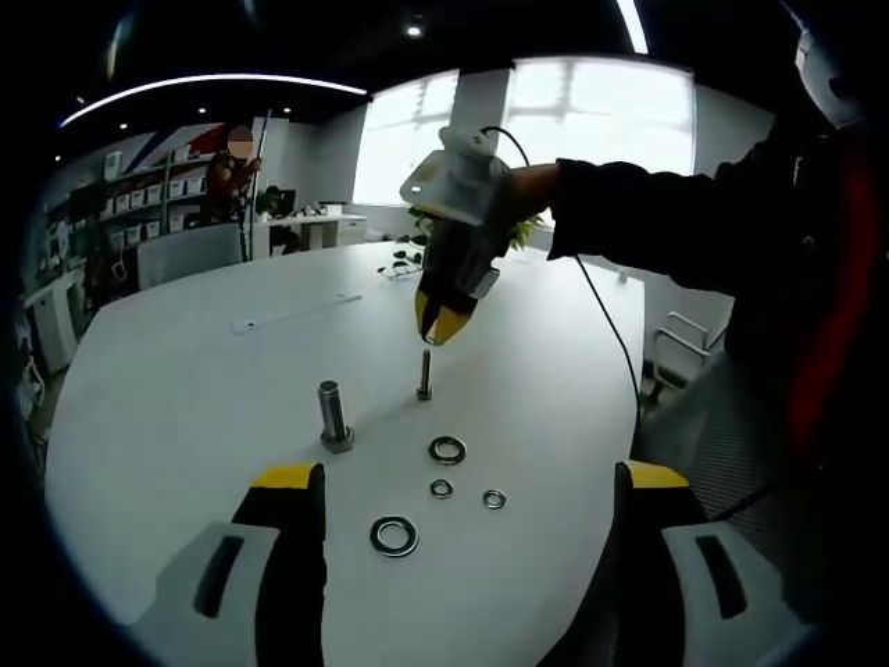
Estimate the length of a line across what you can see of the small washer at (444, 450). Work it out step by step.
True size ≈ 3.5 cm
Edge pixels: (429, 450), (466, 450)
Size in pixels = 466 − 429 = 37 px
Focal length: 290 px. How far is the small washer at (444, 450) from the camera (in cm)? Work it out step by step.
Depth = focal length × true size ÷ size in pixels = 290 × 3.5 ÷ 37 = 27.4 cm
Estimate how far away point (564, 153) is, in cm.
202.0
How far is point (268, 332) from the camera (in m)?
0.414
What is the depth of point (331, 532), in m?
0.166
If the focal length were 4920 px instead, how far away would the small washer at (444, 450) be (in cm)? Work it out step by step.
Depth = focal length × true size ÷ size in pixels = 4920 × 3.5 ÷ 37 = 465.4 cm
